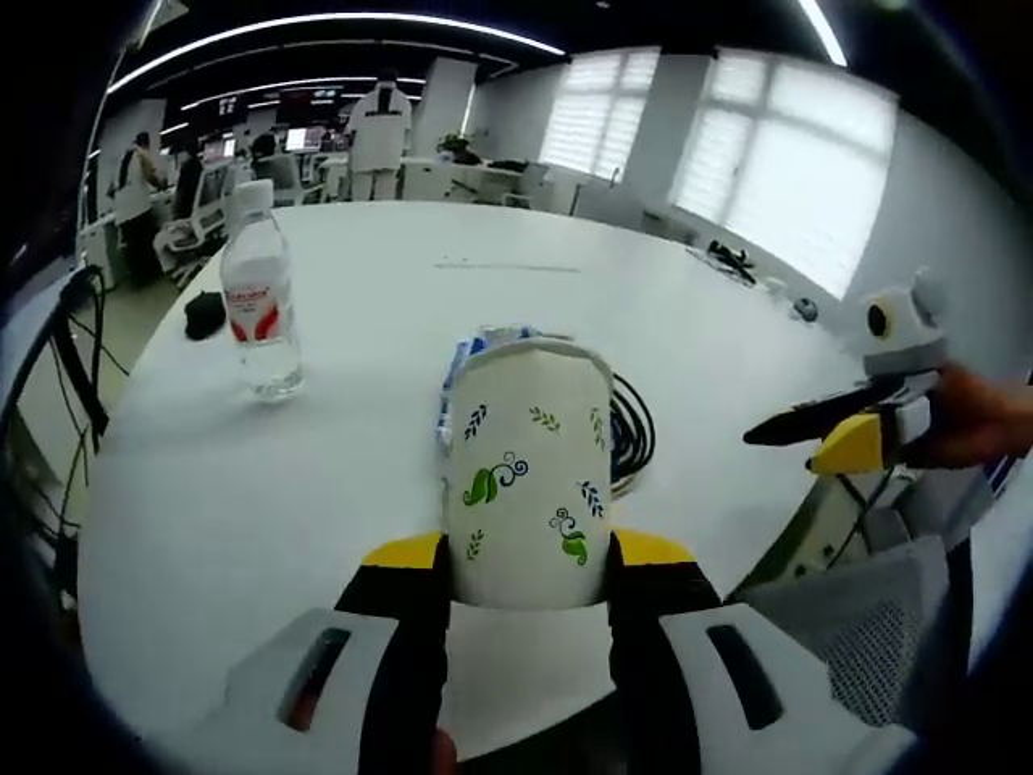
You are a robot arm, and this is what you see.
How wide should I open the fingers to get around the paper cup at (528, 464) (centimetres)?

Roughly 5.1cm

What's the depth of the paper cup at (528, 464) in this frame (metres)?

Roughly 0.094m

